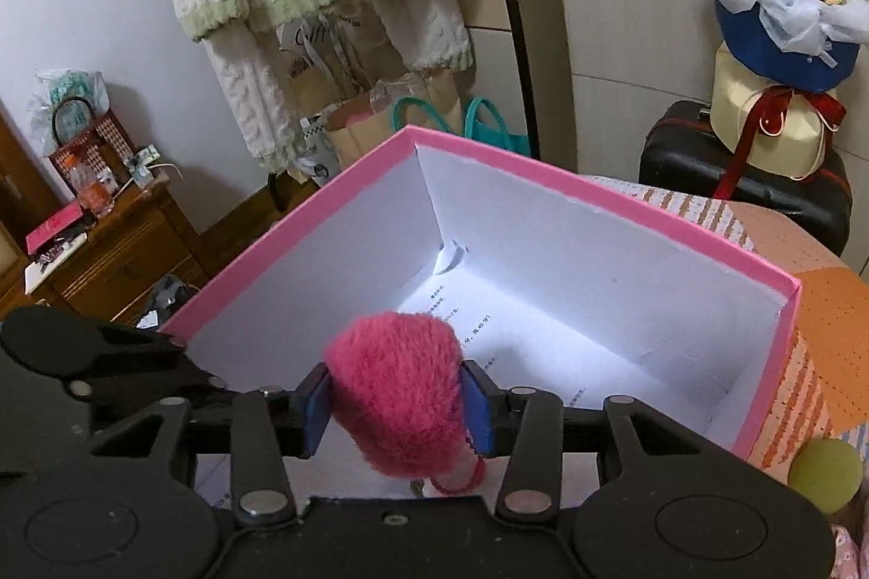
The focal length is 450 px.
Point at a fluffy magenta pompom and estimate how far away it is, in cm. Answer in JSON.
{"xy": [393, 366], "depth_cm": 13.0}
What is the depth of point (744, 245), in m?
0.250
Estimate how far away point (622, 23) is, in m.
0.611
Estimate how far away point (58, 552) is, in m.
0.036
